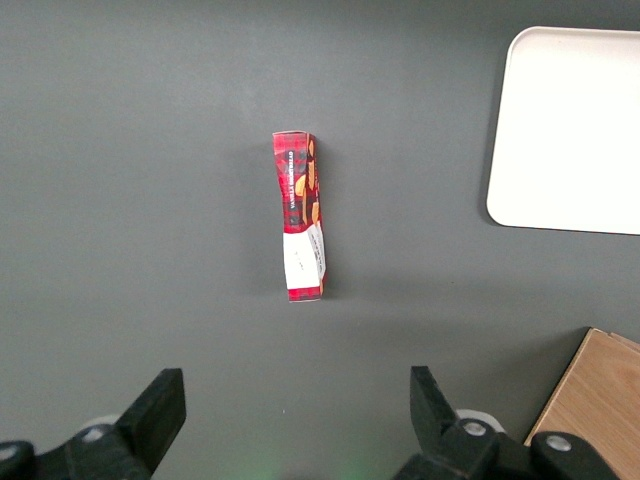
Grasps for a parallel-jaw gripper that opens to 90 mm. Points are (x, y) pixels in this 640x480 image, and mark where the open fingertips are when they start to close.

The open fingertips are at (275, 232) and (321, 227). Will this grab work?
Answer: Yes

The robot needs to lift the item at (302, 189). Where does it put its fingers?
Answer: [[273, 223], [320, 219]]

